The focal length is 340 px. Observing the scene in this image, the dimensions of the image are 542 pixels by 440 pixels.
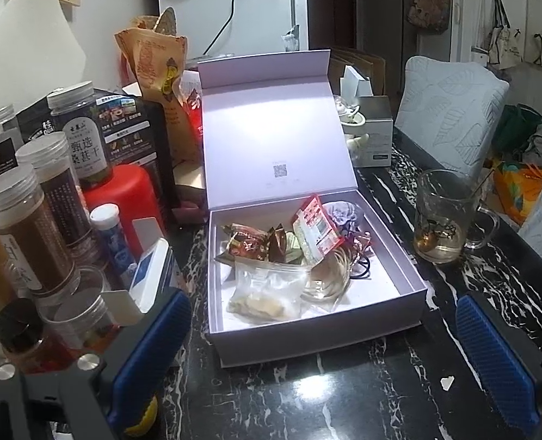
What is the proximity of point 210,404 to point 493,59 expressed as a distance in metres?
2.243

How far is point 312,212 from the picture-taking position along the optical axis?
451mm

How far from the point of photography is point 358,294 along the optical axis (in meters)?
0.390

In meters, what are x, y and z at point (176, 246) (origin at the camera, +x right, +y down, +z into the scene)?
(-0.150, 0.043, 0.511)

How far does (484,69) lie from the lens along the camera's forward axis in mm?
708

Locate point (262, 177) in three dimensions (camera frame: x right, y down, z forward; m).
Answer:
(-0.013, -0.062, 0.491)

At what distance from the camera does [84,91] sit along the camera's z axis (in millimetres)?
307

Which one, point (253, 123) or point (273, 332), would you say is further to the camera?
point (253, 123)

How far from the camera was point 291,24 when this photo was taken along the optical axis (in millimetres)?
994

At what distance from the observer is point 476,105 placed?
26.78 inches

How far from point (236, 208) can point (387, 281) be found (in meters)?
0.230

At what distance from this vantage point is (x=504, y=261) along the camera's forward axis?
0.393m

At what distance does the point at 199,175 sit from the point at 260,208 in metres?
0.130

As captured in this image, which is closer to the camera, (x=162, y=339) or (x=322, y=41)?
(x=162, y=339)

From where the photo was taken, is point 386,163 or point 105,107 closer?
point 105,107

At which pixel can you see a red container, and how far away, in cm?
(132, 192), 36.1 cm

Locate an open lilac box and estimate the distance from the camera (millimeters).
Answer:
[399, 263], 373 millimeters

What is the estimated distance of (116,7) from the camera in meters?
0.747

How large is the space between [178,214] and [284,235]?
0.649 ft

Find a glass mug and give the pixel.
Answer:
(445, 217)

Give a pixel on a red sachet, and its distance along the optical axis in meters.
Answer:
(317,228), 0.418 meters

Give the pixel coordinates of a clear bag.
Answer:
[263, 293]
